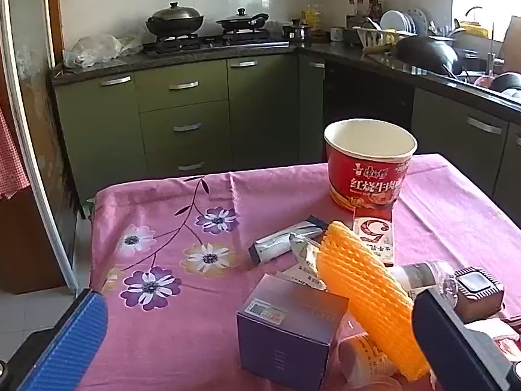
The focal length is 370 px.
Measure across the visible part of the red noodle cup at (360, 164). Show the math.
True span ≈ 11.2 cm
Endpoints: (327, 164), (408, 164)
Span in the image = 408 - 327 = 81 px
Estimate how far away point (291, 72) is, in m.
1.90
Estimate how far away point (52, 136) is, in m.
1.48
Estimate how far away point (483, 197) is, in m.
0.54
